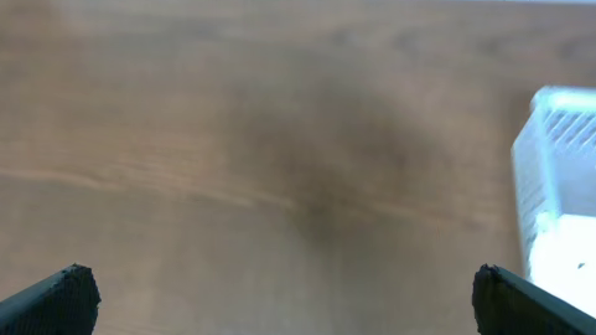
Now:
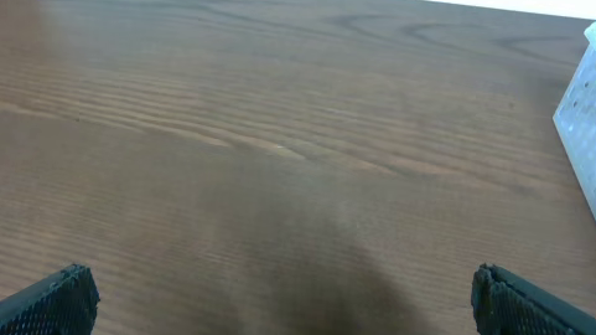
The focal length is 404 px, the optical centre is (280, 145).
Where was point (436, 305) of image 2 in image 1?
[399, 327]
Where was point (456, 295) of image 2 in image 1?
[412, 319]
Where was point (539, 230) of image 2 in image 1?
[479, 261]
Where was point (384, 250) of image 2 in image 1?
[367, 287]
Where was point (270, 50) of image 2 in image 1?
[276, 87]
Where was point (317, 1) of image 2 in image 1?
[315, 9]
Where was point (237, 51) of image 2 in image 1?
[248, 92]
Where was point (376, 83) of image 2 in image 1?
[366, 118]
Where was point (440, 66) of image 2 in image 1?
[424, 88]
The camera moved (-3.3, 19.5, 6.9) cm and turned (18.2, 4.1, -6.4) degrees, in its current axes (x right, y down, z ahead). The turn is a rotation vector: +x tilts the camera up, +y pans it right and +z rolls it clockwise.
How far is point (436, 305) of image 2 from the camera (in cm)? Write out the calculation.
Match in image 1: (399, 327)
Lens distortion: small
Without the rotation = (399, 327) rotated by (-18.2, -4.1, 6.4) degrees = (359, 523)
Disparity in y = 523 - 305 = 218 px
Pixels from centre = 523 - 145 = 378 px
Depth = (focal length * move down - pixels from centre * move ahead) / disparity = (404 * 19.5 - 378 * 6.9) / 218 = (7878 - 2608.2) / 218 = 5269.8 / 218 = 24.2 cm
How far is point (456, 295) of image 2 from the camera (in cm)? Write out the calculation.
Match in image 1: (412, 319)
Lens distortion: small
Without the rotation = (412, 319) rotated by (-18.2, -4.1, 6.4) degrees = (374, 512)
Disparity in y = 512 - 295 = 217 px
Pixels from centre = 512 - 145 = 367 px
Depth = (focal length * move down - pixels from centre * move ahead) / disparity = (404 * 19.5 - 367 * 6.9) / 217 = (7878 - 2532.3) / 217 = 5345.7 / 217 = 24.6 cm
